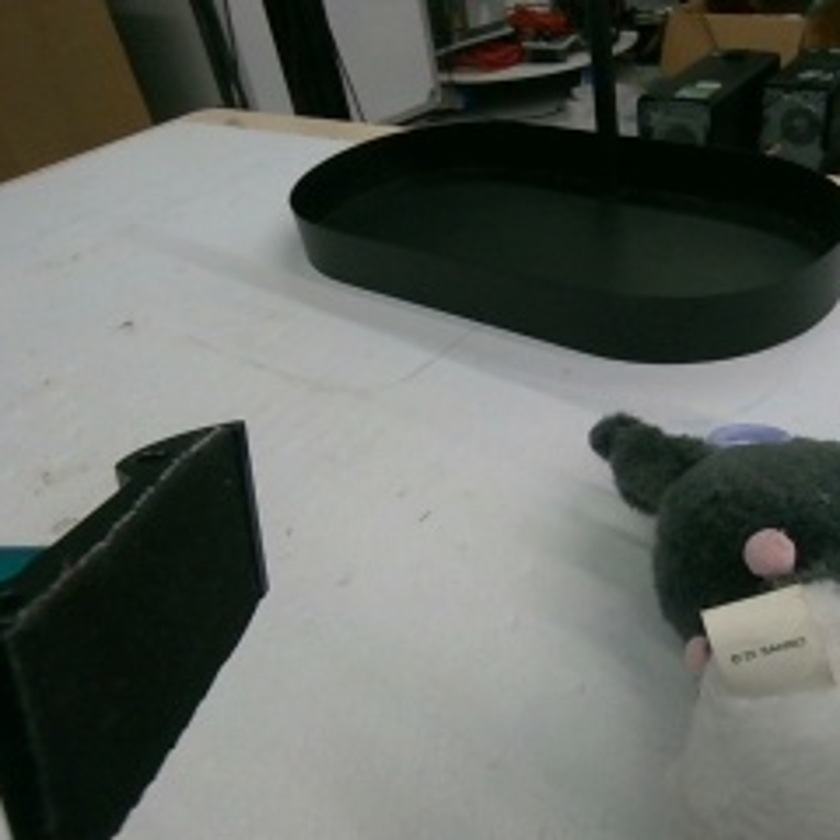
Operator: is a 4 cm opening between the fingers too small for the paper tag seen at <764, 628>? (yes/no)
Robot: No
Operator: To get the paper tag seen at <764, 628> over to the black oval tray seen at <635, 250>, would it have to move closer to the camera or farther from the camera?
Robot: farther
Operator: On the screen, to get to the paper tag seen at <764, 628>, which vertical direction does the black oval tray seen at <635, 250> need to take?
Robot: down
